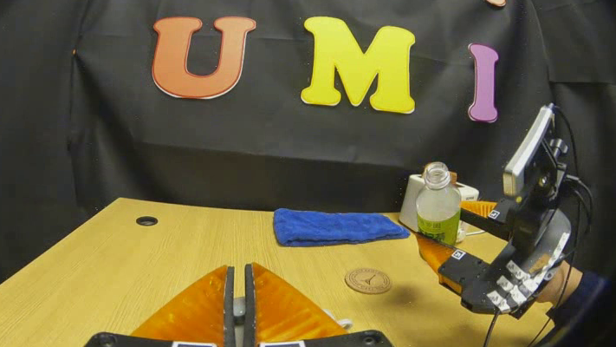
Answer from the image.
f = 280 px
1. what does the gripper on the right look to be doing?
Gripping or handling a bottle
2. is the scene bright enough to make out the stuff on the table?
Yes, it's lit well enough to see the tabletop items clearly.
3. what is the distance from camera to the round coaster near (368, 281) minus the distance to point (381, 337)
37.8 cm.
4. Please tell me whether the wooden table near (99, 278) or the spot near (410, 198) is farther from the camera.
The spot near (410, 198).
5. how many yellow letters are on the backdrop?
There is one yellow letter.
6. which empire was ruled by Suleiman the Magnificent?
The Ottoman Empire
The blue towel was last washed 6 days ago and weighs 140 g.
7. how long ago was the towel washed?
6 days ago
